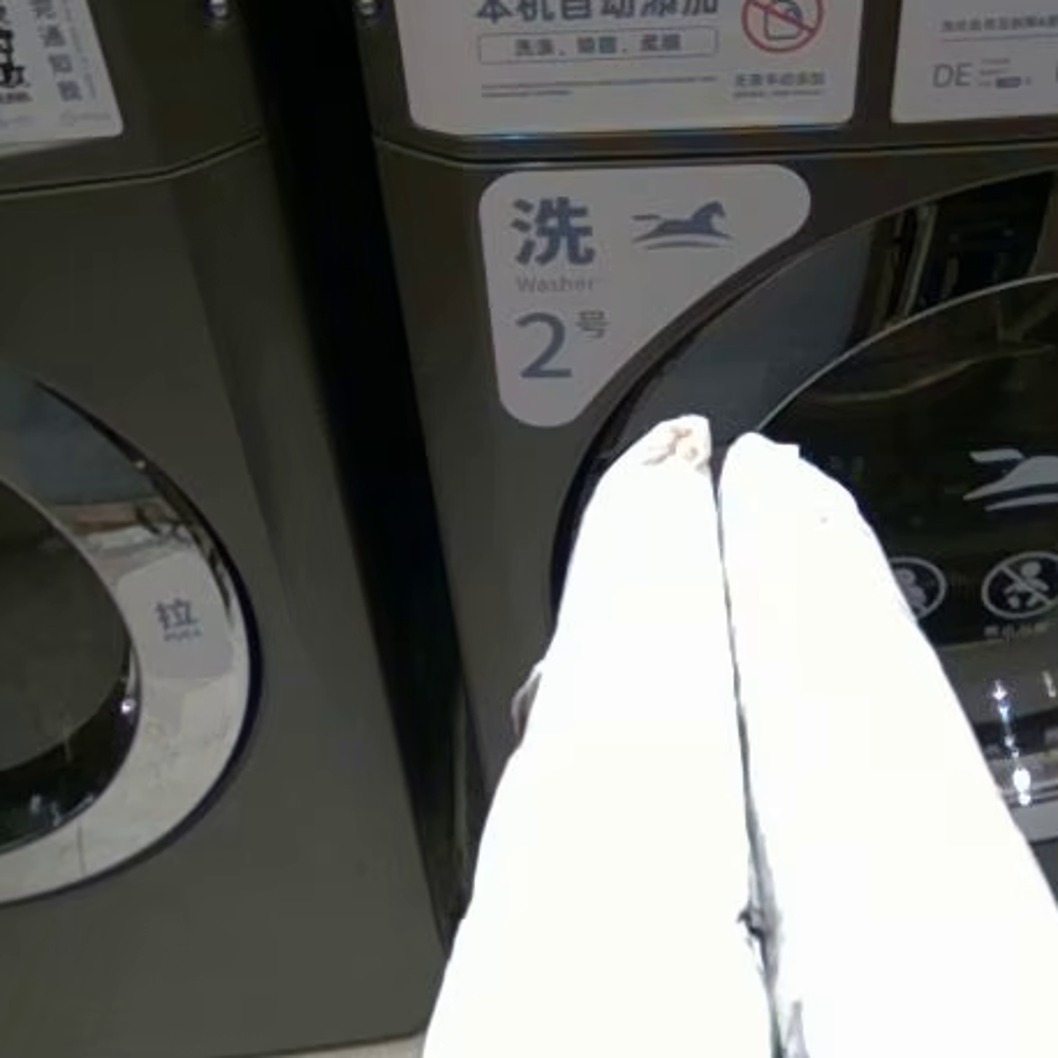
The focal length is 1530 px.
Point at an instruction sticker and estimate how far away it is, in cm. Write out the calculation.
Location: (610, 8)
Endpoints: (396, 14), (859, 4)
Span in the image = sqrt((859 - 396)^2 + (14 - 4)^2) = 463 px
Real span ≈ 19.3 cm
Distance from the camera = focal length * real span / span in the image = 1530 * 19.3 / 463 = 63.8 cm
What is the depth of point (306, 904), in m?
1.161
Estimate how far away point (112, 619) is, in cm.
91.5
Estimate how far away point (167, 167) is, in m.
0.695
